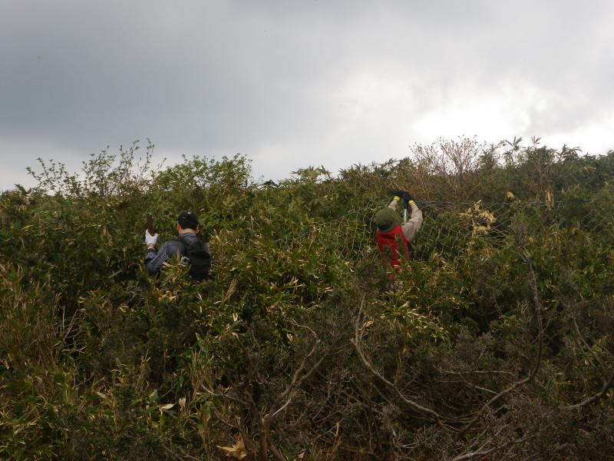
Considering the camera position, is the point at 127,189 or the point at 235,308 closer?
the point at 235,308

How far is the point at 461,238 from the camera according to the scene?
750 cm

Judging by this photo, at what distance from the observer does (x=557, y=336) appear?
5395 mm

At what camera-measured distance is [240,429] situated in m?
3.31

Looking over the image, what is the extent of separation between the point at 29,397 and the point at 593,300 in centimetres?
439

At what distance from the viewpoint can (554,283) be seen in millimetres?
6012

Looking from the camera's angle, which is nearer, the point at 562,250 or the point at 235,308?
the point at 235,308

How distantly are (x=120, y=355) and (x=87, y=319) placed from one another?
125 cm

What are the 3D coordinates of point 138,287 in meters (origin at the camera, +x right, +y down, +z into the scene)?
(-1.51, 0.51, 5.59)

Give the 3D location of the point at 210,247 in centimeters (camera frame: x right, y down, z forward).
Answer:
(-97, 17, 625)

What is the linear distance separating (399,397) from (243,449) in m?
1.08

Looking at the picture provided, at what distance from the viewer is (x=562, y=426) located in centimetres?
333

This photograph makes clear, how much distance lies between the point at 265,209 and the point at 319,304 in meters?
2.26

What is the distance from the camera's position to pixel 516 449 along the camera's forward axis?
3211 millimetres

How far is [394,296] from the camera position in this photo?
5430mm

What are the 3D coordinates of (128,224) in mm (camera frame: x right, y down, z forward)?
(-1832, -59, 6379)

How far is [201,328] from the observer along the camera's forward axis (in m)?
5.06

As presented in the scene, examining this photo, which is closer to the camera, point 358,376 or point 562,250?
point 358,376

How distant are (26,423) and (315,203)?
15.0 ft

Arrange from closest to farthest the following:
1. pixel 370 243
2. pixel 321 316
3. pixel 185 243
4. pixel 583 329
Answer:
1. pixel 321 316
2. pixel 583 329
3. pixel 185 243
4. pixel 370 243

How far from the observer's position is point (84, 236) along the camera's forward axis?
18.6 ft

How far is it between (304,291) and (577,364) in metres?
2.37

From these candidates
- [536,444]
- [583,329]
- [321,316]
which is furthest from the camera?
[583,329]
